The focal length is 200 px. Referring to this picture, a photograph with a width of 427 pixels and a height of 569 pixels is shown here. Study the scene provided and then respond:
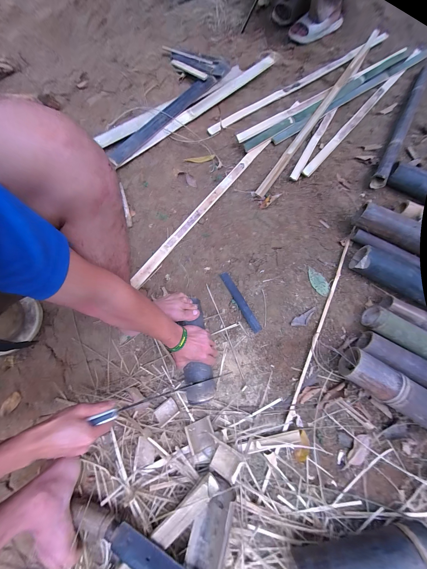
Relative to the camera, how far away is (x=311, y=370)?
1.882 feet

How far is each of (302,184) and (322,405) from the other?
0.717m

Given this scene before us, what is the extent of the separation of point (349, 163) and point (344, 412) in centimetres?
82.6

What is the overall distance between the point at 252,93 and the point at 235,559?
1.500 meters

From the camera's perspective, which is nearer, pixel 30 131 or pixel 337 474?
pixel 30 131

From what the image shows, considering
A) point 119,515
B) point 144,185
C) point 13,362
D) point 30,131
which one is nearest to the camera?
point 30,131

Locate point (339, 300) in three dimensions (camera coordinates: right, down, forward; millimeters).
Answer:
(393, 50, 624)

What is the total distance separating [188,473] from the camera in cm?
49.8

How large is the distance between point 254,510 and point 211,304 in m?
0.511

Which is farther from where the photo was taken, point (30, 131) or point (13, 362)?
point (13, 362)

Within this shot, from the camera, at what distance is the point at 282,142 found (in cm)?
76.5

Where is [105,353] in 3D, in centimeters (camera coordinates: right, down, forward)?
(-31.9, 20.6, 59.2)

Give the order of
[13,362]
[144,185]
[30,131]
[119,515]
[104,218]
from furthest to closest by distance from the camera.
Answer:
[144,185] → [13,362] → [119,515] → [104,218] → [30,131]

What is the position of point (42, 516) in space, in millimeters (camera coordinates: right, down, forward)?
(-353, 479, 412)

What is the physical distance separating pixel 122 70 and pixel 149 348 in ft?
3.615

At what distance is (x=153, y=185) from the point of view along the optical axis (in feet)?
2.421

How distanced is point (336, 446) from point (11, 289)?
29.62 inches

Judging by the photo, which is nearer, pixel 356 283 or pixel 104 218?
pixel 104 218

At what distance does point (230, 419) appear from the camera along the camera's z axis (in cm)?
54.1

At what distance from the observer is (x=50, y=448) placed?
0.340 meters

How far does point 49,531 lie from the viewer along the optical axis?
42.0cm

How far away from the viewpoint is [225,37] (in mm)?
862

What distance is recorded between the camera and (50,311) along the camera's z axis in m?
0.610
